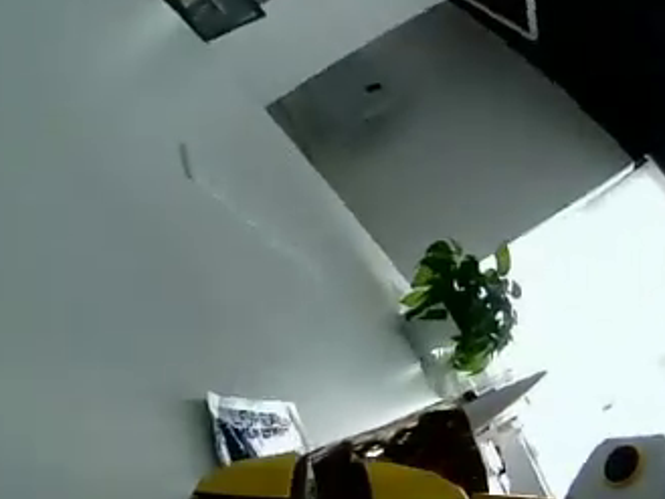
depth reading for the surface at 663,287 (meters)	2.117
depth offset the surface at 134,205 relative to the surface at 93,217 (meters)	0.050
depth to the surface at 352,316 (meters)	0.676
